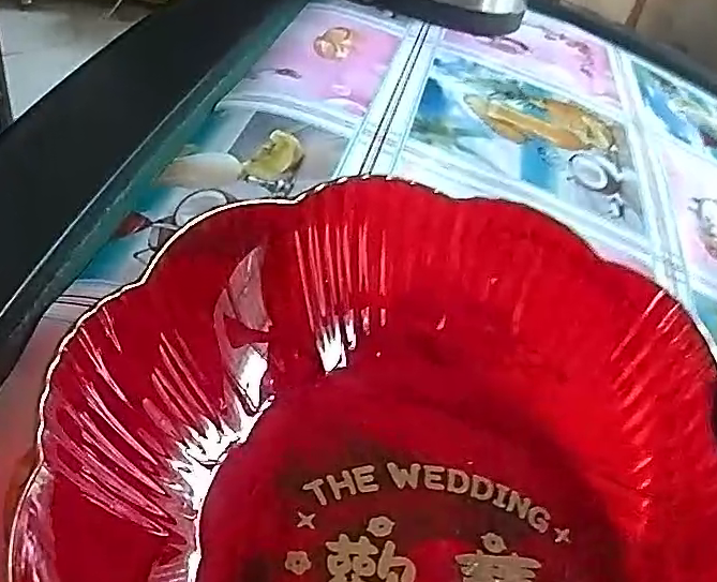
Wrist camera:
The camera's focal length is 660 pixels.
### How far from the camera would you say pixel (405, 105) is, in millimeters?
about 336 millimeters

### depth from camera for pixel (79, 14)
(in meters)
about 1.986 meters

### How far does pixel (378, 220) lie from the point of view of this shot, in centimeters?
about 19.4 centimeters

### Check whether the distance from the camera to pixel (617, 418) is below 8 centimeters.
nope

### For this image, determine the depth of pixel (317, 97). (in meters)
about 0.318 meters

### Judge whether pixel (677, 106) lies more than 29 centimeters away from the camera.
yep

